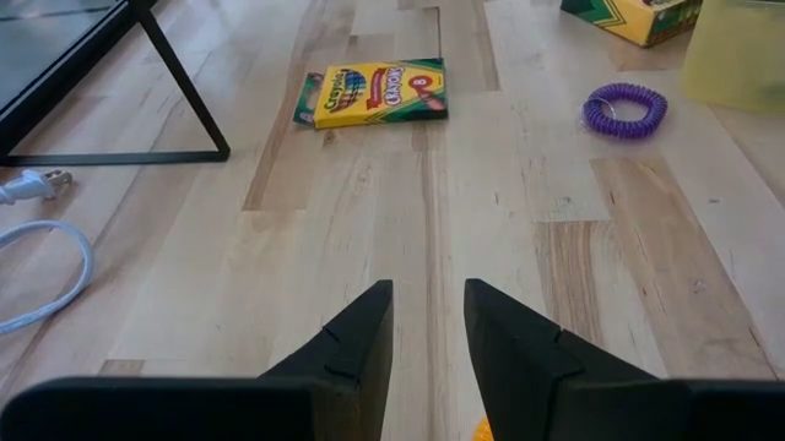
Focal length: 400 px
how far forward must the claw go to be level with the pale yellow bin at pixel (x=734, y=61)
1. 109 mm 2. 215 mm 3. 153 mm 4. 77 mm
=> 3
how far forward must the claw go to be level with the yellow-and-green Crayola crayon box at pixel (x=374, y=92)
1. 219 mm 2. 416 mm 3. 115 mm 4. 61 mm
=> 1
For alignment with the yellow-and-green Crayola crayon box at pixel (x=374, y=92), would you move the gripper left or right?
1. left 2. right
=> 1
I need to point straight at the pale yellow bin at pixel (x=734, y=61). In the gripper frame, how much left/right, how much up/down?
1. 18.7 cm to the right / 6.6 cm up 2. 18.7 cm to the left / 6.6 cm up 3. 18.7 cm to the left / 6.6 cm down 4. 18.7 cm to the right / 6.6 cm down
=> 1
